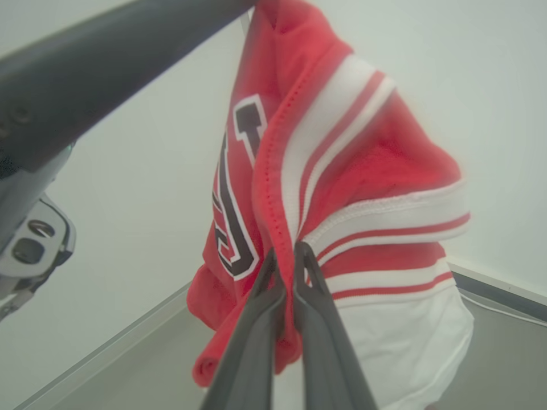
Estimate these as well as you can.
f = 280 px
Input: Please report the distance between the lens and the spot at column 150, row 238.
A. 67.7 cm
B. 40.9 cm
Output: A
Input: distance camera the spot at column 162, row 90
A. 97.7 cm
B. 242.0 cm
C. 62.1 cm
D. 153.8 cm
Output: C
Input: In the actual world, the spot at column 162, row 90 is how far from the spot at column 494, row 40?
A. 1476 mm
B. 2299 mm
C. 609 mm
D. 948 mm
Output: C
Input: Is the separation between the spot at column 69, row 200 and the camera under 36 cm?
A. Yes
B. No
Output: B
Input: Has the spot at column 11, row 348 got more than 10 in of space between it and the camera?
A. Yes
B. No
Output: A
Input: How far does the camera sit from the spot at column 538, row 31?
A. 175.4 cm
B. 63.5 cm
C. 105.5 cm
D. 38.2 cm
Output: D
